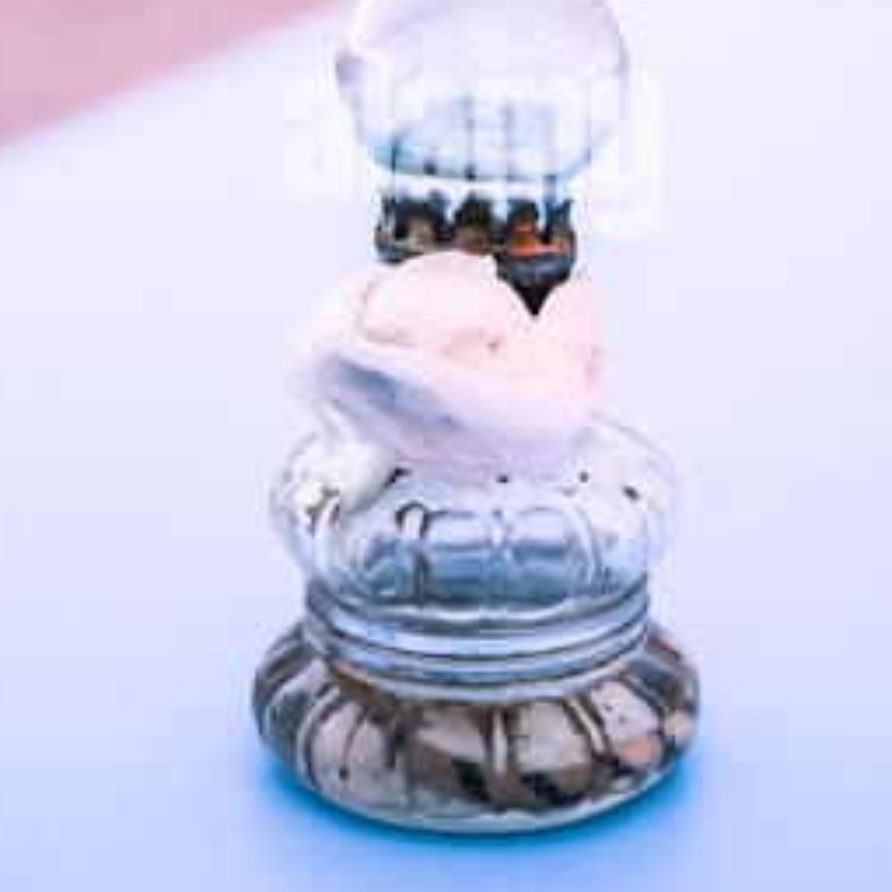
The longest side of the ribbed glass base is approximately nine centimetres.
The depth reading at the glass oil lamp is sixty centimetres.
